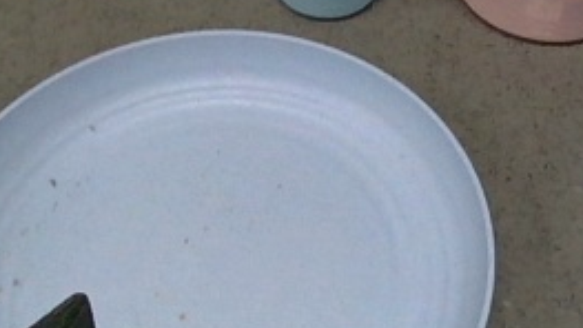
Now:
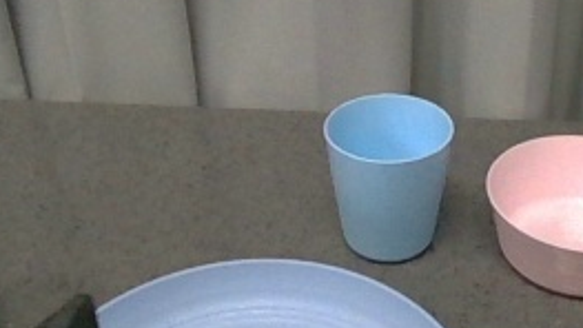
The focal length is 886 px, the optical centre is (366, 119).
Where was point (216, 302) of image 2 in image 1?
[140, 88]
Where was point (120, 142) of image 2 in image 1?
out of view
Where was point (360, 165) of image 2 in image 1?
out of view
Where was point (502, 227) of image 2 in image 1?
out of view
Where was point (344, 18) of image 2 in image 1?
out of view
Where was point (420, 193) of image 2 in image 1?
out of view
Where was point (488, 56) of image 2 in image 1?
out of view
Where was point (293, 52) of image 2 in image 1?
out of view
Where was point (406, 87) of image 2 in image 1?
out of view
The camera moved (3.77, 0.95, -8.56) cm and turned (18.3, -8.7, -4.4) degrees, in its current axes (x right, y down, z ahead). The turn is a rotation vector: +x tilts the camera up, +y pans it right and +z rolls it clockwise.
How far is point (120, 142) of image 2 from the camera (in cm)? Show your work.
In image 1: out of view, so can't triangulate
Depth by eye: about 66.9 cm
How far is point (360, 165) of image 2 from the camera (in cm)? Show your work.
In image 1: out of view, so can't triangulate
Depth by eye: about 49.9 cm
